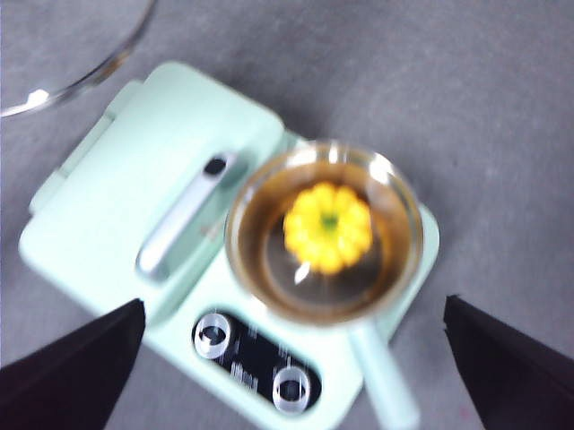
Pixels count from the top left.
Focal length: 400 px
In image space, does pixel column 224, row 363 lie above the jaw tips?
No
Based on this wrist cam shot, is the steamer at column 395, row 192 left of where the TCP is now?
No
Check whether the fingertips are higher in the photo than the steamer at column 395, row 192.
No
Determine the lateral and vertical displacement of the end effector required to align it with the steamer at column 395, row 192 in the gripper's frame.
Right 77mm, down 25mm
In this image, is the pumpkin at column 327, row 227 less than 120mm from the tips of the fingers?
No
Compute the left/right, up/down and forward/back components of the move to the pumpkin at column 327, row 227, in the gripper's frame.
Right 29mm, down 65mm, forward 218mm
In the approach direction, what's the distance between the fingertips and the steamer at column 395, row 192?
About 193mm
